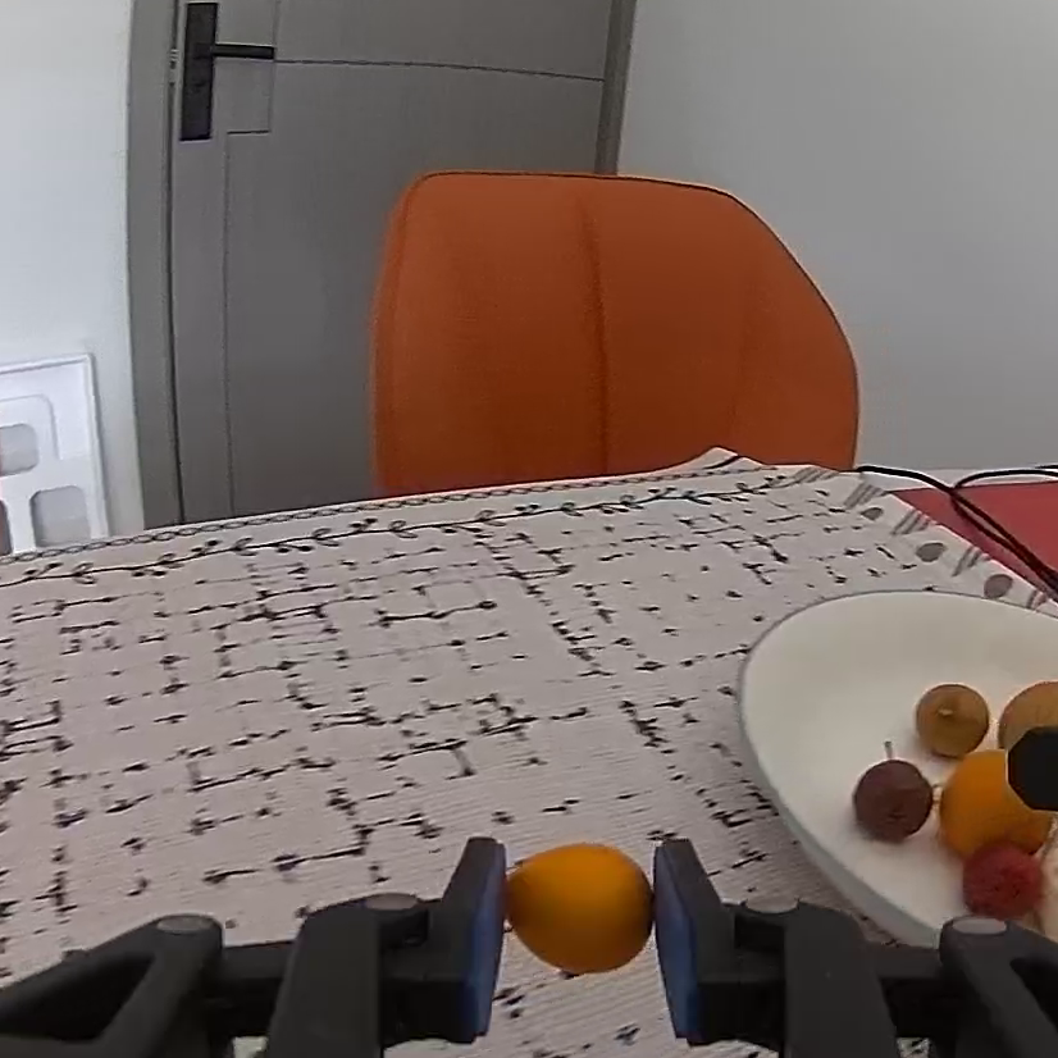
> Starting from the centre of the picture, which direction leads toward the white plate at 798,678, left or right?
right
> Should a person facing the camera turn right to look at the dark red fruit at 892,798?
no
